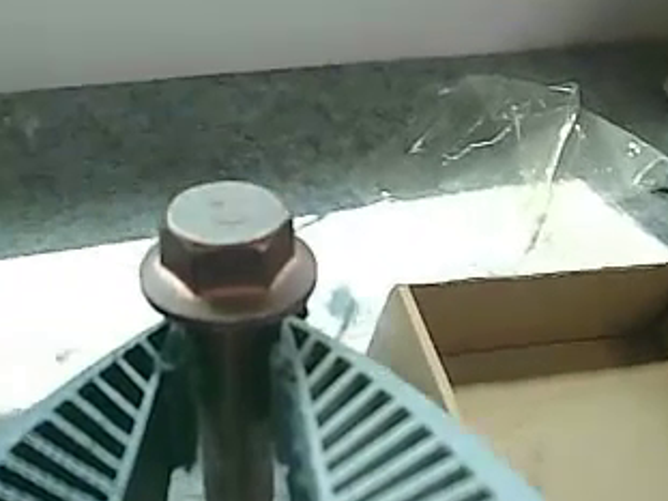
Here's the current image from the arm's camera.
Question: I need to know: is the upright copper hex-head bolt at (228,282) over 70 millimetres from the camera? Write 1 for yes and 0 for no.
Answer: 1

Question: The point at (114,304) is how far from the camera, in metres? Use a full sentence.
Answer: The z-distance from the camera to the point at (114,304) is 0.418 metres.

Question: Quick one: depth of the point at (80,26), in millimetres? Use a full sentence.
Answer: Seen from the camera, the point at (80,26) lies at a depth of 485 millimetres.

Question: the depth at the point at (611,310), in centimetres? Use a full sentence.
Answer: Looking through the camera, the point at (611,310) is about 43.2 centimetres away.

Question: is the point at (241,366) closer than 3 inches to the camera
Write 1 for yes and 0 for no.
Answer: 0

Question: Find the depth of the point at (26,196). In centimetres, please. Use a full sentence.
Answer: The camera sees the point at (26,196) at a depth of 45.4 centimetres.

